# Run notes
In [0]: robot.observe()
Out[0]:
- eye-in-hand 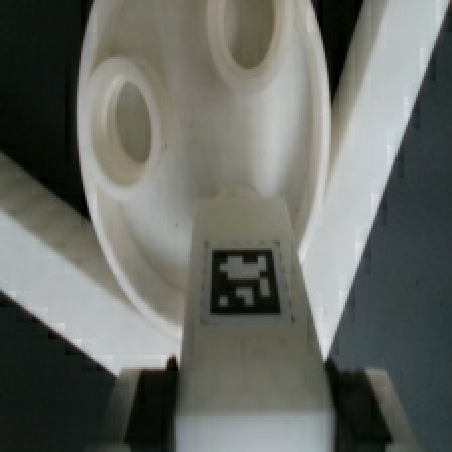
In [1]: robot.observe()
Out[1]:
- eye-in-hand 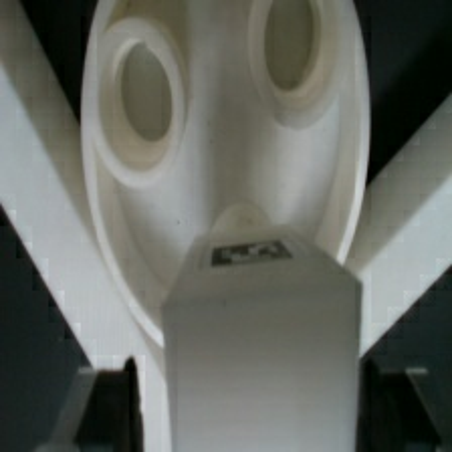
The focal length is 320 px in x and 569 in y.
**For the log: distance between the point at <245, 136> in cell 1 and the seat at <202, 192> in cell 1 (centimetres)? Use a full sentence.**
Measured in 3D, the distance from the point at <245, 136> in cell 1 to the seat at <202, 192> in cell 1 is 2.3 cm.

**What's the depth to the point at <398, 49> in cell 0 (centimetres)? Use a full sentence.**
Along the camera's viewing axis, the point at <398, 49> in cell 0 is 12.1 cm out.

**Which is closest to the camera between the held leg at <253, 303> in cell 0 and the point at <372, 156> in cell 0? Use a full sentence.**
Comparing the held leg at <253, 303> in cell 0 with the point at <372, 156> in cell 0, the nearer to the camera is the held leg at <253, 303> in cell 0.

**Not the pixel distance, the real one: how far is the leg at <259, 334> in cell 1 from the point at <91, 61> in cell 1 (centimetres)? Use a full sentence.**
As the crow flies, the leg at <259, 334> in cell 1 to the point at <91, 61> in cell 1 is 8.2 cm.

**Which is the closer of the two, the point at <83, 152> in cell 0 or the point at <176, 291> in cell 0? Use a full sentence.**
The point at <83, 152> in cell 0 and the point at <176, 291> in cell 0 differ in depth, and the closer of them is the point at <83, 152> in cell 0.

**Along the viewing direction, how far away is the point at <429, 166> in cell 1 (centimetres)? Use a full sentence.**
The distance from the camera to the point at <429, 166> in cell 1 comes out to 13.2 cm.

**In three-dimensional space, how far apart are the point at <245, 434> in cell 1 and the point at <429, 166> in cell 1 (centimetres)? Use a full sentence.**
The direct distance between the point at <245, 434> in cell 1 and the point at <429, 166> in cell 1 works out to 11.1 cm.

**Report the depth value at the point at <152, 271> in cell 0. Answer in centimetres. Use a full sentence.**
The z-distance from the camera to the point at <152, 271> in cell 0 is 15.7 cm.

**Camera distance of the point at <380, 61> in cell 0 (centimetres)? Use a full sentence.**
The distance from the camera to the point at <380, 61> in cell 0 is 12.2 cm.

